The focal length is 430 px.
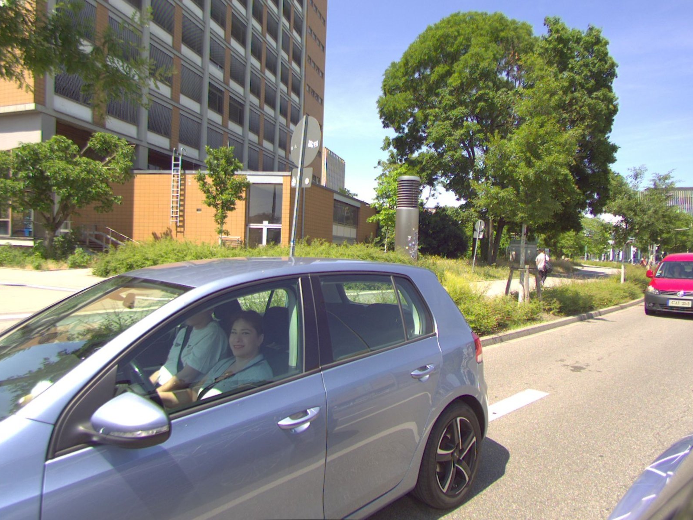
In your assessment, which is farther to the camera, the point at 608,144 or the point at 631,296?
the point at 608,144

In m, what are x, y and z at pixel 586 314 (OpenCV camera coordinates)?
(6.06, 1.32, 11.45)

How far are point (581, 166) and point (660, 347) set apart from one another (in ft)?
92.3

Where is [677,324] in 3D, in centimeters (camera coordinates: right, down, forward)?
(772, 146, 1071)

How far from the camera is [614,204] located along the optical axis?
19248 millimetres

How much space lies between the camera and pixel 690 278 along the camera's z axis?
41.4 feet

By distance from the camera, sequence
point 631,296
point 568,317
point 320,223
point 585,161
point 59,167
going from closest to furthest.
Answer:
point 568,317 < point 631,296 < point 59,167 < point 320,223 < point 585,161

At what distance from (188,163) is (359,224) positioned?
1439cm

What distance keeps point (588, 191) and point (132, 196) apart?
101 ft

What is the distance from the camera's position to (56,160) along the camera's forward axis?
18.2m

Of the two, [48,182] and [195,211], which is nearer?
[48,182]

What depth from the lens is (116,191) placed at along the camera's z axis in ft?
78.3

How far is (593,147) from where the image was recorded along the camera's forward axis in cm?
3011

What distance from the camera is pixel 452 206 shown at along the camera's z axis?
1209 inches

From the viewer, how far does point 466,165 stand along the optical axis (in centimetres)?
3259

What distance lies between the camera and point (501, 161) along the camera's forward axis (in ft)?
35.3

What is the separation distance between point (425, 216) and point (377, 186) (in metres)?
19.5

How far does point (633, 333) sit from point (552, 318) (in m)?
1.54

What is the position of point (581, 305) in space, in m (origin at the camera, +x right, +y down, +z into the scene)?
(6.26, 1.17, 12.05)

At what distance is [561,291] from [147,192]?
20.9 meters

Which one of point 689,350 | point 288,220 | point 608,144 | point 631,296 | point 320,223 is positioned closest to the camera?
point 689,350

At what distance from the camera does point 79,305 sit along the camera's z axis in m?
2.38

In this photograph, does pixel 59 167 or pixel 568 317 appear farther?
pixel 59 167
